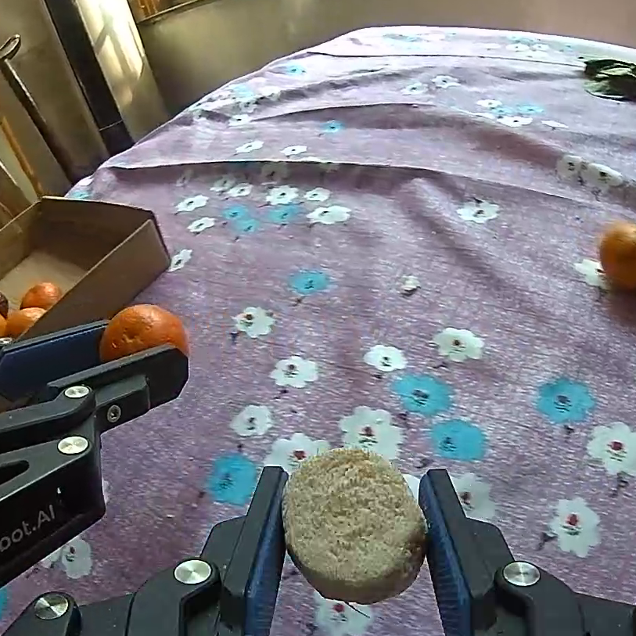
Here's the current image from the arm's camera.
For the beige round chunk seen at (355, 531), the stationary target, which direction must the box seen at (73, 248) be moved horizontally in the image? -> right
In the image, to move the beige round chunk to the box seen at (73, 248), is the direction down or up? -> up
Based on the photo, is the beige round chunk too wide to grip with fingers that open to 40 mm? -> no
